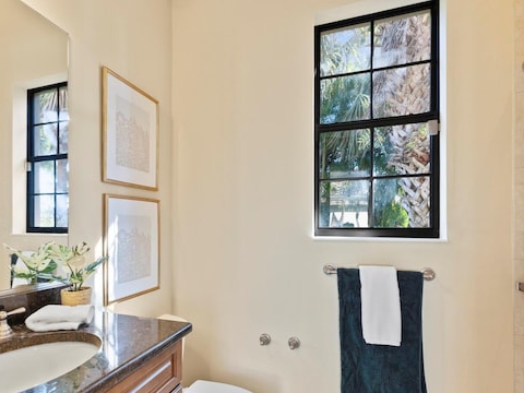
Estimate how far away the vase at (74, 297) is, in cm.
117.0
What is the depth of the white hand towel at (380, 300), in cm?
151.4
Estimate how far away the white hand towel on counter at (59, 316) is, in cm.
99.5
